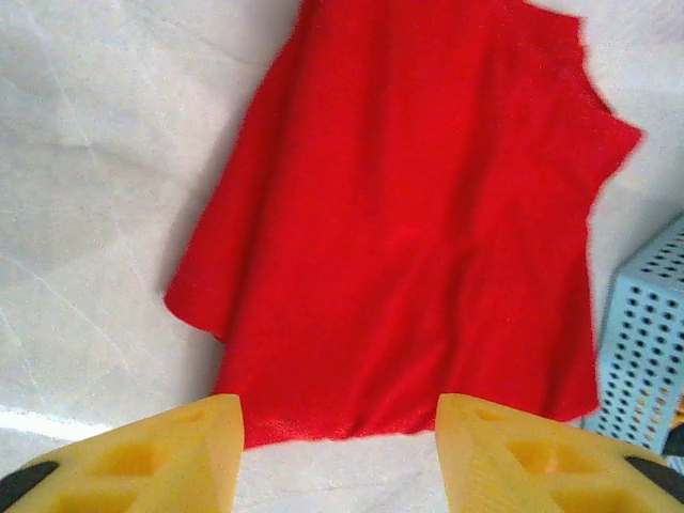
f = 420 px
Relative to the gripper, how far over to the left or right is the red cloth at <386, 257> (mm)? right by 23
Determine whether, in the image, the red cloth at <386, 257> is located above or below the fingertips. above
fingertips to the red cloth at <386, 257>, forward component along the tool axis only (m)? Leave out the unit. 0.109
